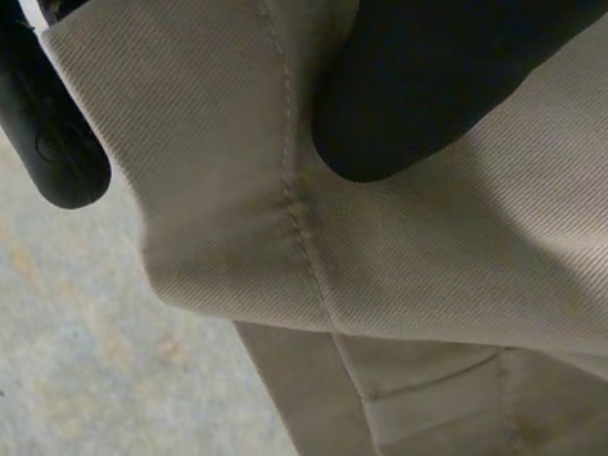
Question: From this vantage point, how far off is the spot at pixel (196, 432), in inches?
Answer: The spot at pixel (196, 432) sits about 28.1 inches away.

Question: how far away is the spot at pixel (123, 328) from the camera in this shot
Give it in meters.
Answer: Maybe 0.710 meters.

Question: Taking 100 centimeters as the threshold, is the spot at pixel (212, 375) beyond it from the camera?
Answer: No.

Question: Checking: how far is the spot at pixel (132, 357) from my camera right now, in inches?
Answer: Estimated at 27.9 inches.

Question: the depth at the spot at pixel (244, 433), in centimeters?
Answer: Estimated at 72.3 centimeters.

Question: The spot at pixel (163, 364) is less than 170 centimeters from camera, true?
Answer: Yes.

